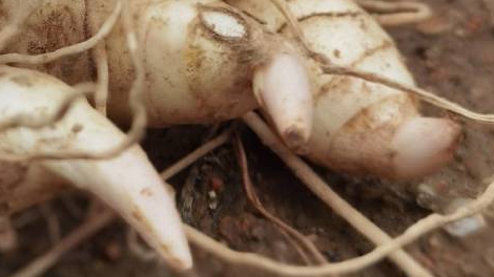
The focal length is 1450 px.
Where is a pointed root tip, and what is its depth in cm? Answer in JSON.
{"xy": [286, 98], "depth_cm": 22.1}
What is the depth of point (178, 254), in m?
0.210
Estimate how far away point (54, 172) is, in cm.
22.2
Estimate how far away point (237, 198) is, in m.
0.247
